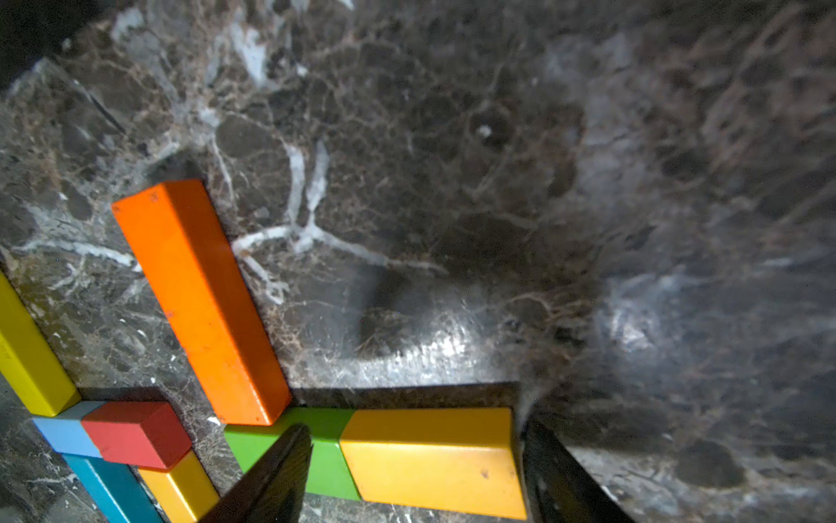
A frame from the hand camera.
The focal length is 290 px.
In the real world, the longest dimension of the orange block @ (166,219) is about 0.088 meters.
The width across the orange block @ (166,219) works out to 0.031 meters.
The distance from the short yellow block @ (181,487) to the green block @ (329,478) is 0.113 meters.
